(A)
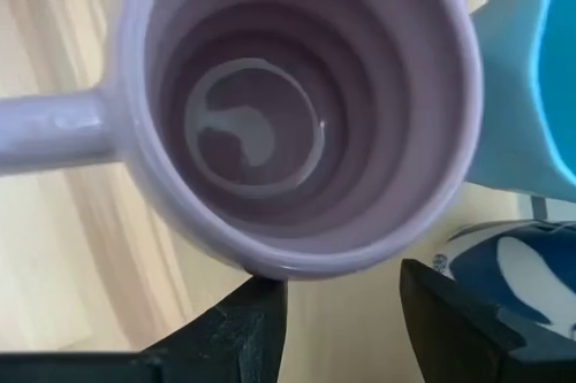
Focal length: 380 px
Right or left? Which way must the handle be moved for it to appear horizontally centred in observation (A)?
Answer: right
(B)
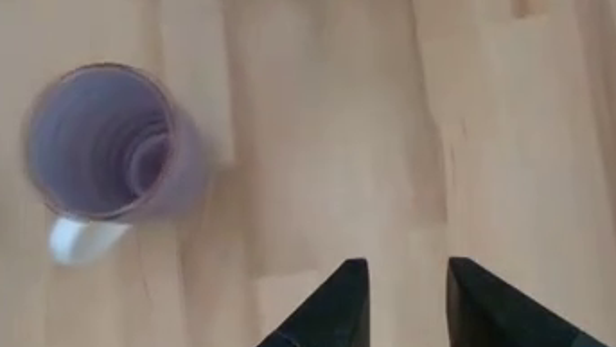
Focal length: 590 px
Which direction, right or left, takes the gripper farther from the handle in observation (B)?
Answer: right
